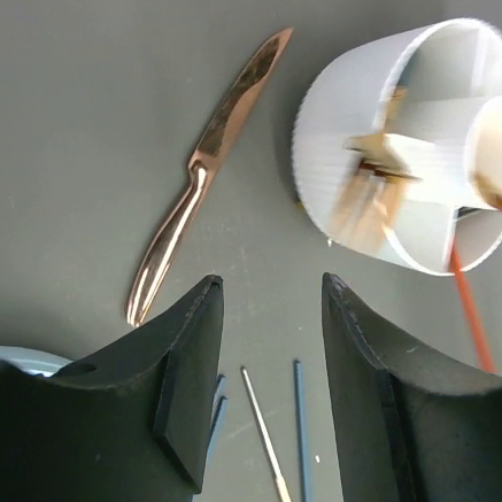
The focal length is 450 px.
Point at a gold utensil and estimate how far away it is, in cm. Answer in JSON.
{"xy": [230, 116], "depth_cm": 28.7}
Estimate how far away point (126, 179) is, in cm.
26.4
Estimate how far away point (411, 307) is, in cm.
40.7
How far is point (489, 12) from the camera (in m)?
0.396
